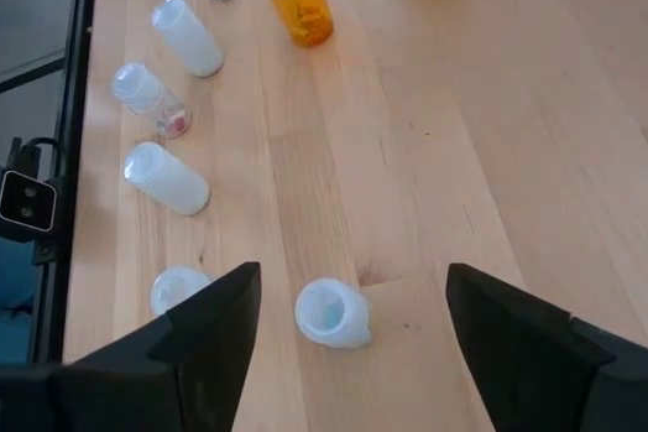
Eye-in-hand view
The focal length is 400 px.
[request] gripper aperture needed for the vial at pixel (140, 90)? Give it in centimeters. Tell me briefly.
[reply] Approximately 3.0 centimetres.
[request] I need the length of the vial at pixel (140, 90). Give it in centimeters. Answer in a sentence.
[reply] It's about 6.6 centimetres long.
